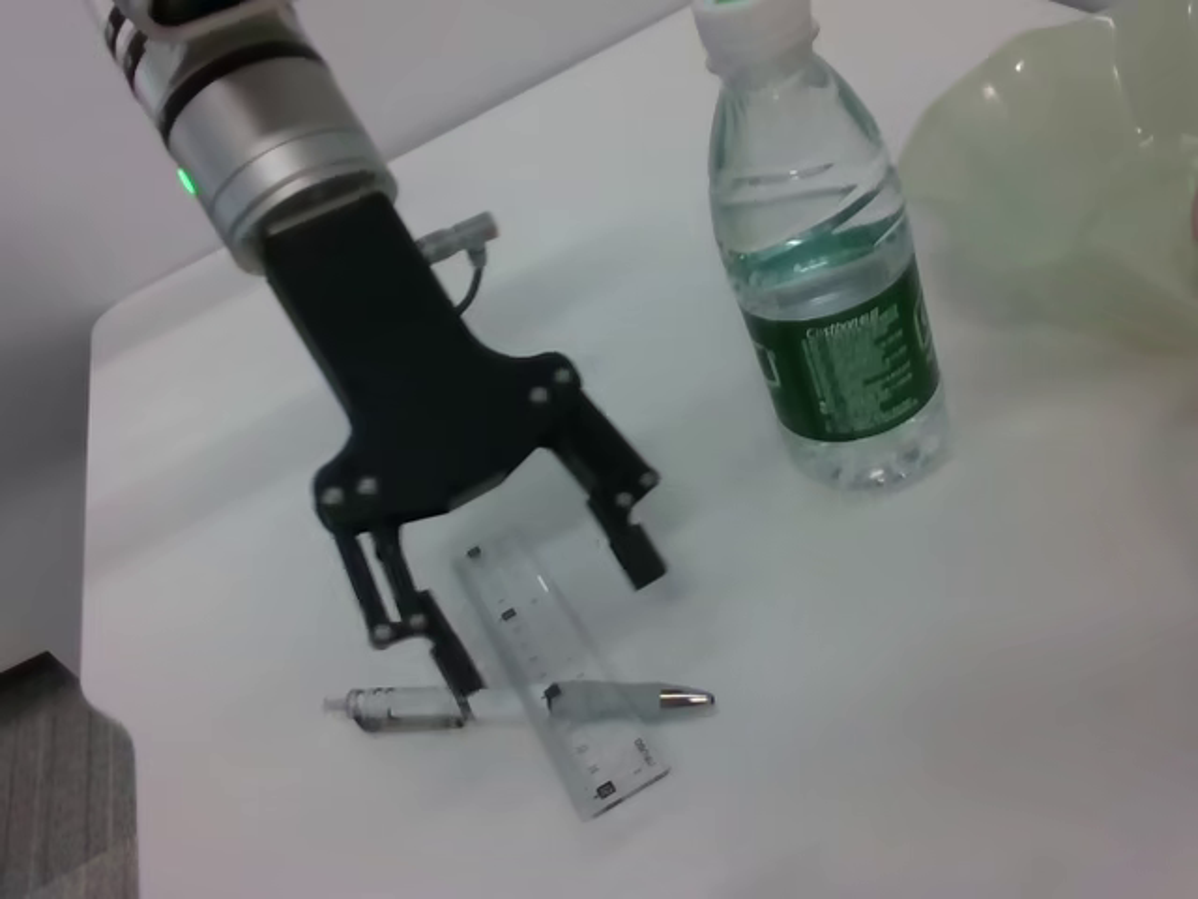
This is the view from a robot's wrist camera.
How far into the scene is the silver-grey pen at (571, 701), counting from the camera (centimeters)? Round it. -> Approximately 37 centimeters.
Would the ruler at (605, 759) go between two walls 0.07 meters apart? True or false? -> True.
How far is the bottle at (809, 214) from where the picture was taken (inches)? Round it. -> Approximately 13 inches.
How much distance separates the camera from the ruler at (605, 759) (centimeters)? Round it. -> Approximately 36 centimeters.
